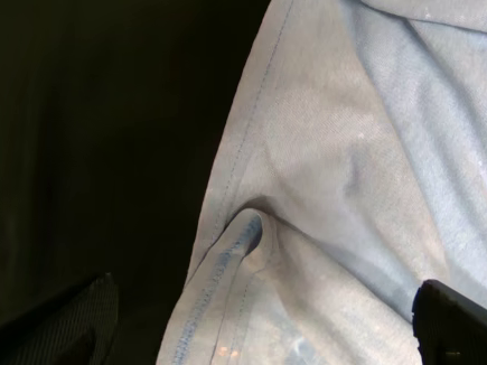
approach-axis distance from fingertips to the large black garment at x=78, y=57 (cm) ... 10.4
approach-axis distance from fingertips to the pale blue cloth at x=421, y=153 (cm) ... 10.5
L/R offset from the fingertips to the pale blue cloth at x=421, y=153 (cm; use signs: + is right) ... +8.2
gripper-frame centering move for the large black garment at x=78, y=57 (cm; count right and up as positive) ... -8.8, +4.2
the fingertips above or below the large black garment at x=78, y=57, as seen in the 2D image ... below
